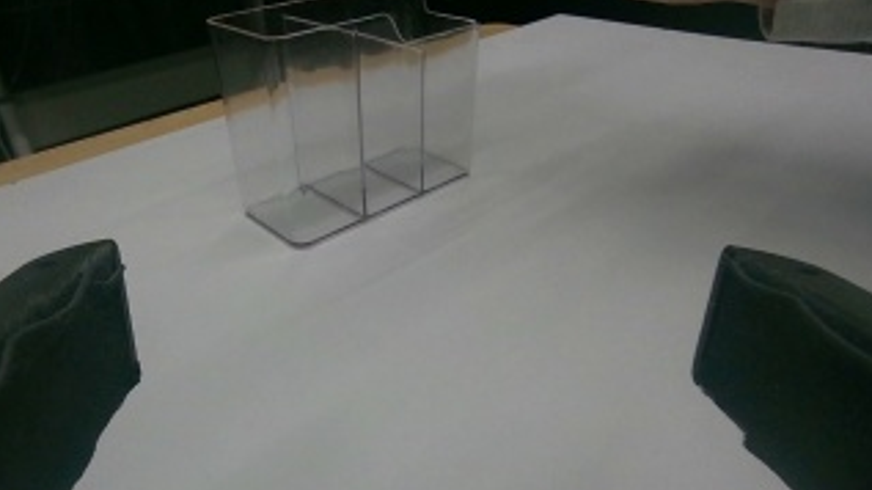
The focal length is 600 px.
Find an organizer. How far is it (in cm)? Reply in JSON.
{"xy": [347, 64], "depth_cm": 27.0}
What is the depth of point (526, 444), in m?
0.197
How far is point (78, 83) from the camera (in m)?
1.609
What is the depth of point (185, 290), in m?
0.278
